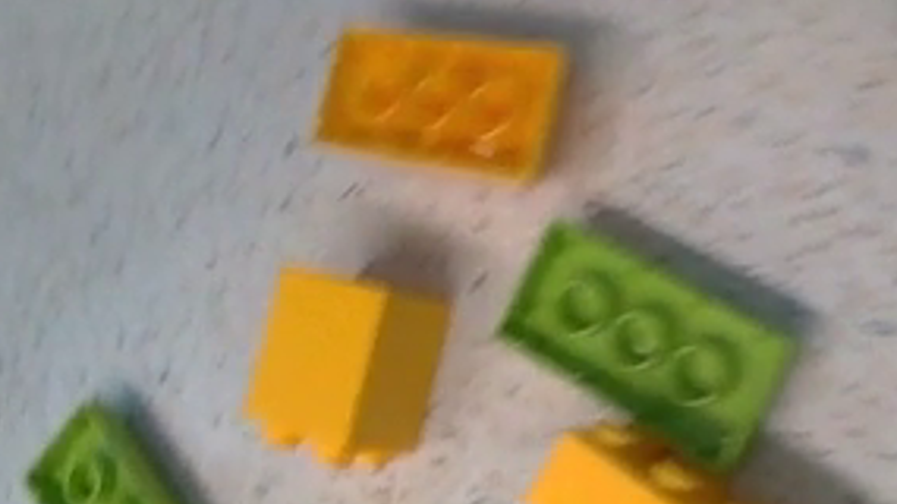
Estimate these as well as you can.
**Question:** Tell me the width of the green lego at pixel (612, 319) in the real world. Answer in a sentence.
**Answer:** I'd put it at 3.1 cm.

